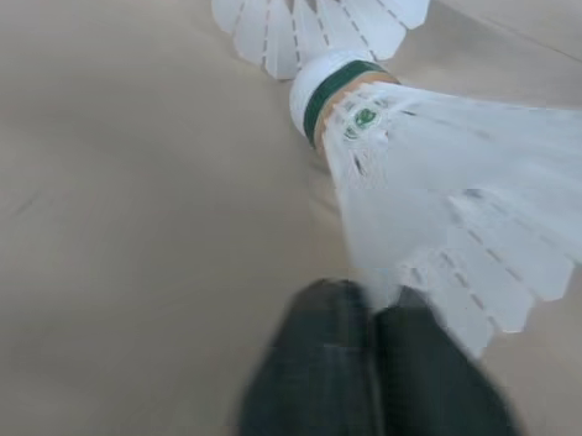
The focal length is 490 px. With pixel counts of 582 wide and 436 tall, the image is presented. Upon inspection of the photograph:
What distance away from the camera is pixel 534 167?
103 mm

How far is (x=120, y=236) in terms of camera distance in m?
0.10

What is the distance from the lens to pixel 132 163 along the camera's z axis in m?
0.12

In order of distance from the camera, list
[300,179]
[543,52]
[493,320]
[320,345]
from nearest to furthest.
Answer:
[320,345], [493,320], [300,179], [543,52]

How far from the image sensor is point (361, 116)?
0.12 meters

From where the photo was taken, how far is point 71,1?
144mm

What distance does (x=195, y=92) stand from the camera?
0.443 feet

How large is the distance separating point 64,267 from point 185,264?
0.078 ft

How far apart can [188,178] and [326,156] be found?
0.03 metres

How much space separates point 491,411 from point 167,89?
0.11 m

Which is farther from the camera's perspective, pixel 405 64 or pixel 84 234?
pixel 405 64

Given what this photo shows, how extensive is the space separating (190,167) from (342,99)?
1.59 inches

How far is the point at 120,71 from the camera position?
133mm

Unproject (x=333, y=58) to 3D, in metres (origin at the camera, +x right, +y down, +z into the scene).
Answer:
(0.011, -0.041, 0.127)

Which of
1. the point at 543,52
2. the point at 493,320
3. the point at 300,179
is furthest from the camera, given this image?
the point at 543,52

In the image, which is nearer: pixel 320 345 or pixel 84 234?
pixel 320 345

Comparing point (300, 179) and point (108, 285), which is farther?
point (300, 179)

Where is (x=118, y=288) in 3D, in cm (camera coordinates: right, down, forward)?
(-3.4, 1.4, 9.7)

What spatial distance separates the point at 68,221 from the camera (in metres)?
0.10

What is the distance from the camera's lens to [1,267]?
3.83 inches

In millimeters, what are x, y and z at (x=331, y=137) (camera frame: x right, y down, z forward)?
(10, -19, 117)

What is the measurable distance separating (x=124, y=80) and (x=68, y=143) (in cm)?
2.5

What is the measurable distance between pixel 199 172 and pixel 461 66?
95 mm
